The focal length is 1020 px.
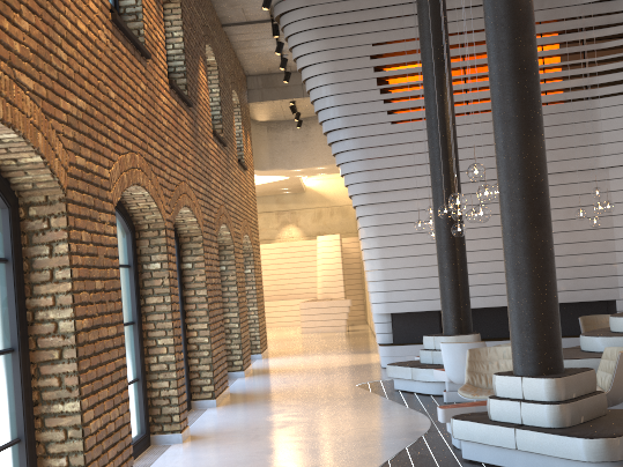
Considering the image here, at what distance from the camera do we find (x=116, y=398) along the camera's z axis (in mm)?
7427

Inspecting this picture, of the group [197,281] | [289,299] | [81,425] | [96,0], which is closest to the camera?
[81,425]

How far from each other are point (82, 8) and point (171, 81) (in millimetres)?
3851

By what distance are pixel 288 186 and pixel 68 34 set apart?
2761 centimetres

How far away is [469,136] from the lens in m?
16.2

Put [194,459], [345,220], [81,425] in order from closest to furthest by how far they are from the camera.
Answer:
[81,425] → [194,459] → [345,220]

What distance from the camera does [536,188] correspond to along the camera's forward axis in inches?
308

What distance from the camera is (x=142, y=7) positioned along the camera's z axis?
1000 centimetres

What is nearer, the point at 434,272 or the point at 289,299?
the point at 434,272

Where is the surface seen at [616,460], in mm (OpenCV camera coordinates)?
(2040, 1528, 6991)

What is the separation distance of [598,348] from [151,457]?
4814mm

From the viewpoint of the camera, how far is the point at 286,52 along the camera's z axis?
20675 millimetres

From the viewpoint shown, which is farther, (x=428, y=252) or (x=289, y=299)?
(x=289, y=299)

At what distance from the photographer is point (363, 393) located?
1344 cm

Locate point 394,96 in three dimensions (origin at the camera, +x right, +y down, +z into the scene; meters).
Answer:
(1.31, -2.17, 16.41)

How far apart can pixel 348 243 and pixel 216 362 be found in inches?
864

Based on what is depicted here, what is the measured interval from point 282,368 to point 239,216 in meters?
2.87

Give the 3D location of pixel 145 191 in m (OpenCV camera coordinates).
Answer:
(-1.55, -0.39, 9.40)

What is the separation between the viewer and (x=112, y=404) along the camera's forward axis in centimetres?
730

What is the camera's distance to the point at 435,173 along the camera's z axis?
13.3 meters

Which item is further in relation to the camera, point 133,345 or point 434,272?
point 434,272

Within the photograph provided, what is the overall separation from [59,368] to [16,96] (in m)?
1.84

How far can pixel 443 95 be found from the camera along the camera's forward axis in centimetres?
1324
